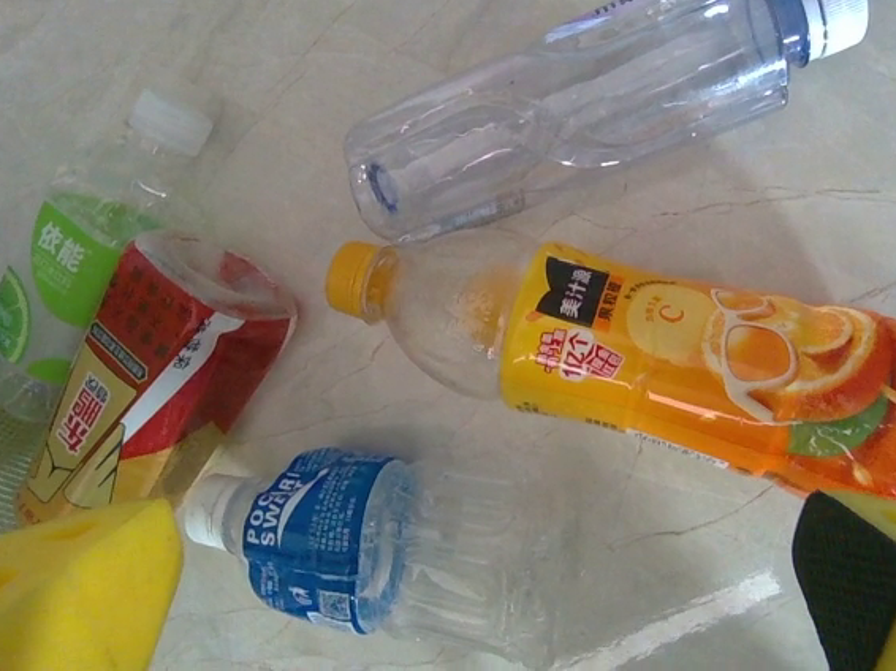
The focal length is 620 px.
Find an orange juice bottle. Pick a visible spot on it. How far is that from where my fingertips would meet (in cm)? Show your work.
Where the fingertips would meet: pixel (487, 527), depth: about 9.3 cm
Orange juice bottle: pixel (785, 390), depth: about 18.0 cm
Forward = object depth - fingertip depth = 18.0 - 9.3 = 8.7 cm
Right of the fingertips: about 8.8 cm
Down from the fingertips: about -0.7 cm
Straight-line distance = sqrt(forward^2 + right^2 + down^2) = sqrt(8.7^2 + 8.8^2 + (-0.7)^2) = 12.4 cm
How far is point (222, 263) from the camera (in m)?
0.280
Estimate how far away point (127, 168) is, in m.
0.284
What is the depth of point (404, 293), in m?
0.230
